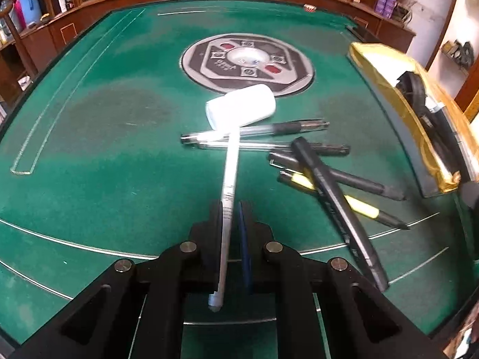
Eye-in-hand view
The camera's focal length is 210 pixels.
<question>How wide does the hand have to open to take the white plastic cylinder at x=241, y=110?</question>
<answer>3.4 cm</answer>
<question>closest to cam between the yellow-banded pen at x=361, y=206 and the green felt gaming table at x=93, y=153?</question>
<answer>the yellow-banded pen</answer>
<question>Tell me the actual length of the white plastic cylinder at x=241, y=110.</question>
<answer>6.3 cm</answer>
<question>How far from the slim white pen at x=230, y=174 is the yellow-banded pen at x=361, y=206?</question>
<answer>11.3 cm</answer>
